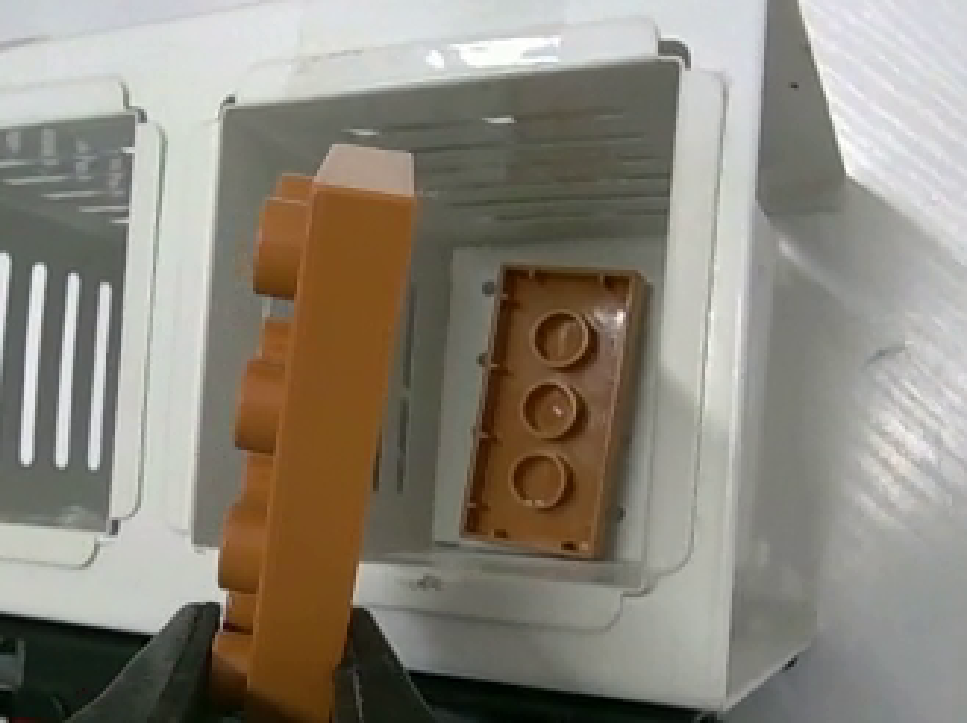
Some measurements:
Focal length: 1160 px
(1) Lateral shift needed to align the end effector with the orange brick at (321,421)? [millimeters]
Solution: right: 6 mm
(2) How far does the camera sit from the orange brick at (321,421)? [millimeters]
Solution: about 108 mm
